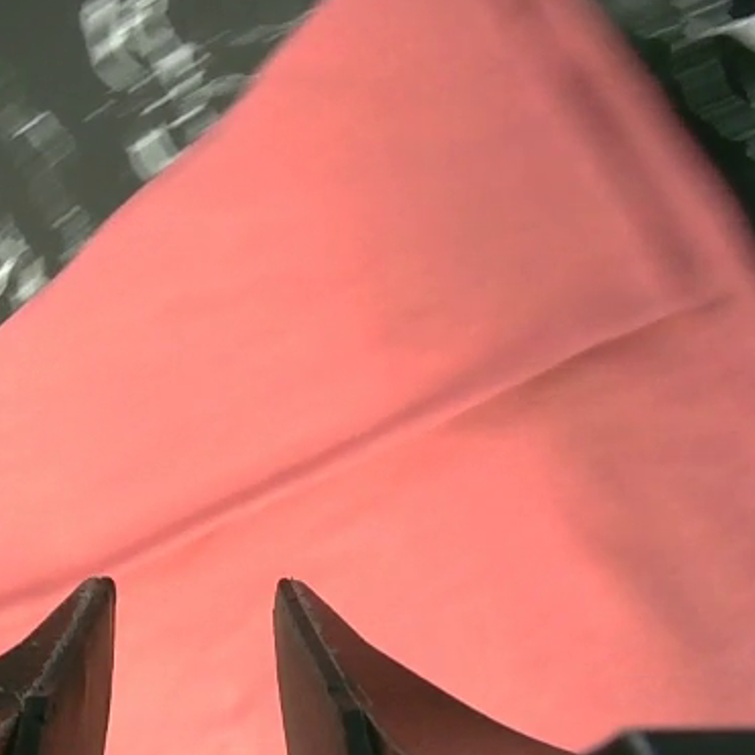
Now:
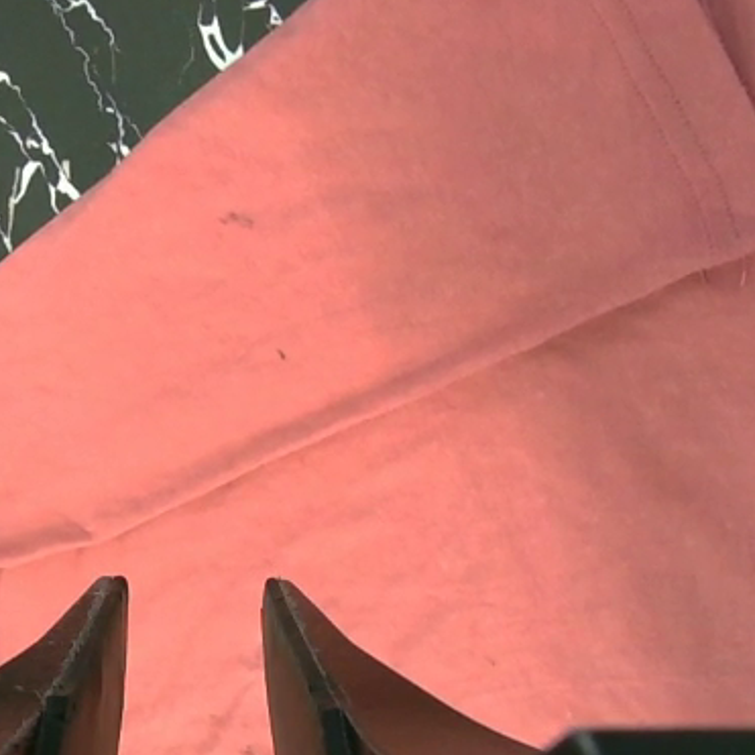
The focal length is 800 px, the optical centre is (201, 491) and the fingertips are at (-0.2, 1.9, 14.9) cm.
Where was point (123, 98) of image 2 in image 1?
[86, 199]
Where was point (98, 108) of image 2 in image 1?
[66, 207]
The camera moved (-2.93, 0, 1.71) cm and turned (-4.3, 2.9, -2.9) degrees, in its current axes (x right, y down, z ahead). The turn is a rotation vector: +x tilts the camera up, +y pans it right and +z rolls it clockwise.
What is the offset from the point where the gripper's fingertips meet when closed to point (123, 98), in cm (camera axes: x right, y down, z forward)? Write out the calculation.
In image 1: (86, 199)
Lens distortion: small
Without the rotation = (86, 199) rotated by (4.3, -2.9, 2.9) degrees = (57, 119)
Shift in x = 57 - 123 = -66 px
Pixels from centre = 57 - 201 = -144 px
Depth = (focal length * move right - pixels from centre * move ahead) / shift = (800 * (-2.93) - (-144) * 1.71) / (-66) = (-2344 - (-246.24)) / (-66) = -2097.76 / (-66) = 31.8 cm
Right of the camera = (x - centre x) * depth / focal length = (123 - 201) * 31.8 / 800 = -3.1 cm
Down from the camera = (y - centre y) * depth / focal length = (98 - 491) * 31.8 / 800 = -15.6 cm
Offset = (right, down, depth) - fingertips = (-3.1, -15.6, 31.8) - (-0.2, 1.9, 14.9) = (-2.9, -17.5, 16.9) cm
Between the fingers? no
